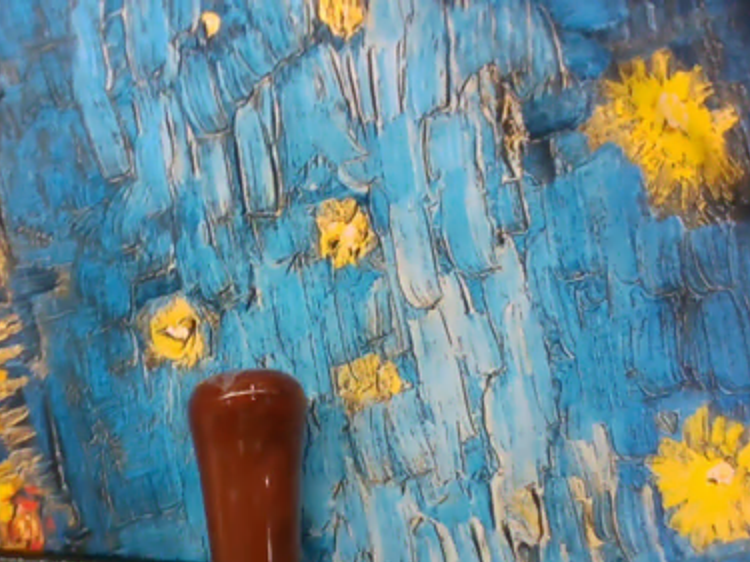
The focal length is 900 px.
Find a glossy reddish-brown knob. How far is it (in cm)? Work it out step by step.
Position in the image: (247, 409)
Edge pixels: (203, 482), (299, 482)
Apparent size = 299 − 203 = 96 px
Physical size ≈ 3.2 cm
Distance from the camera = focal length × physical size / apparent size = 900 × 3.2 / 96 = 30.0 cm
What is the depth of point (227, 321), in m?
0.333
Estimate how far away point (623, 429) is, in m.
0.316
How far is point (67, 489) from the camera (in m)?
0.345
